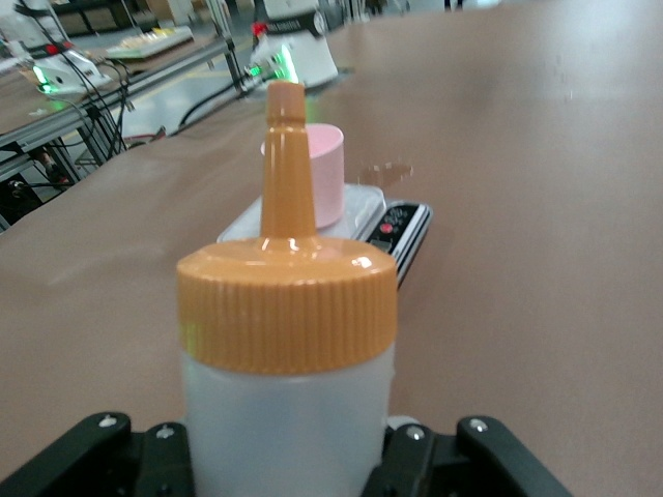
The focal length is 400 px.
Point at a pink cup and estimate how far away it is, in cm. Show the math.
Position in the image: (329, 179)
Endpoints: (323, 123), (334, 224)
Span in the image = sqrt((334 - 323)^2 + (224 - 123)^2) = 102 px
Actual span: about 9.9 cm
Depth = focal length * actual span / span in the image = 400 * 9.9 / 102 = 38.8 cm
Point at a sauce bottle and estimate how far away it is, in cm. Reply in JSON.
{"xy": [286, 343], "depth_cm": 7.3}
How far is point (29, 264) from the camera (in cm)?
52.4
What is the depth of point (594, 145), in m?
0.51
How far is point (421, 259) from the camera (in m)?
0.40
